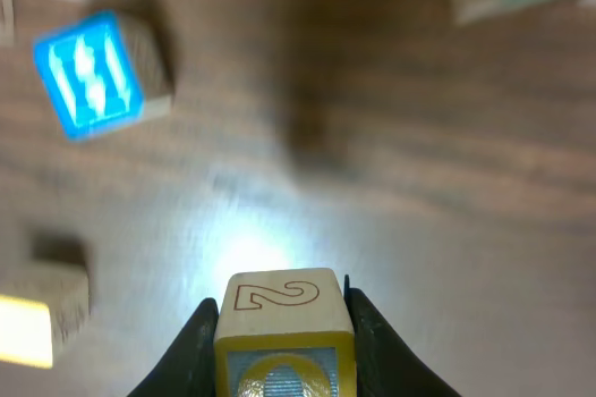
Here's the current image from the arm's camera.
**Question:** Pick the item nearer the photo's right edge: the cube @ (100, 67) or the block @ (283, 332)?
**Answer:** The block.

**Question:** Measuring distance in pixels from the image's bottom edge, which of the block @ (283, 332) or the cube @ (100, 67) is closer?
**Answer:** The block.

